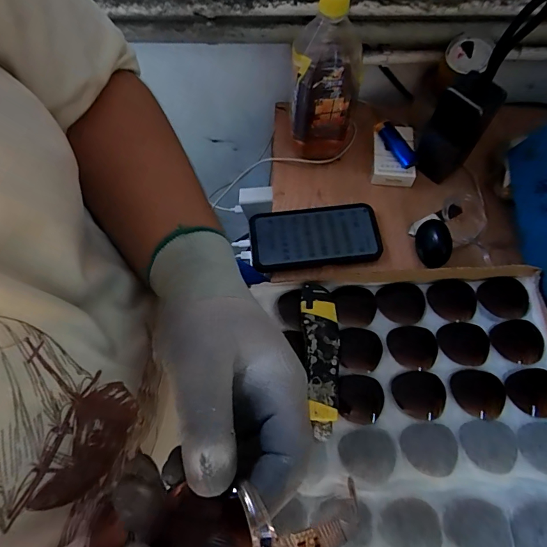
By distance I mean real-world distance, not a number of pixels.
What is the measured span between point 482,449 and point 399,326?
0.472ft

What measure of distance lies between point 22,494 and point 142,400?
76 mm

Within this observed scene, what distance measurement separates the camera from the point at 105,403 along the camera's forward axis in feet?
0.762

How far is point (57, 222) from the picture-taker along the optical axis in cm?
20.1

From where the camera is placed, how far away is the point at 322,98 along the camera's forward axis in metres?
0.462

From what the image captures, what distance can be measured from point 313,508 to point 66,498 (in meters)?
0.235

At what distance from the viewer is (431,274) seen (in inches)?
17.63

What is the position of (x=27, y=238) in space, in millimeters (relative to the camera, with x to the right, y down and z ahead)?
(-120, -17, 190)

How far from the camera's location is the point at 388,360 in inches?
16.70

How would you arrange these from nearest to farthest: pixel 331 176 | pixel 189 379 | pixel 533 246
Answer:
pixel 189 379 → pixel 533 246 → pixel 331 176

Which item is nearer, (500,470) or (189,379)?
(189,379)

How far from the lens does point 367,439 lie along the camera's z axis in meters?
0.390

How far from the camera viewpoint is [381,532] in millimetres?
357

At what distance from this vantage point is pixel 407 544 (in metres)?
0.351

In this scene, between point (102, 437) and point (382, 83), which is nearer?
point (102, 437)

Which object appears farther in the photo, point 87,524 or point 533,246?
point 533,246

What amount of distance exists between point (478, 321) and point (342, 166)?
28.3cm

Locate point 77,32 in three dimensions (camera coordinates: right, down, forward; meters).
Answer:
(-0.122, -0.150, 0.243)

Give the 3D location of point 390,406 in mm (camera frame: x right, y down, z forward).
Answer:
(123, 140, 406)

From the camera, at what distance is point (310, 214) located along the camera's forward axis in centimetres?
51.6

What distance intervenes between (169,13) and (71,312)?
44.3cm

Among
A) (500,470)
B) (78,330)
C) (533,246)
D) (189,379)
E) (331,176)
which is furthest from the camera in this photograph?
(331,176)

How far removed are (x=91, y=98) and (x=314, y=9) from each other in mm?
341
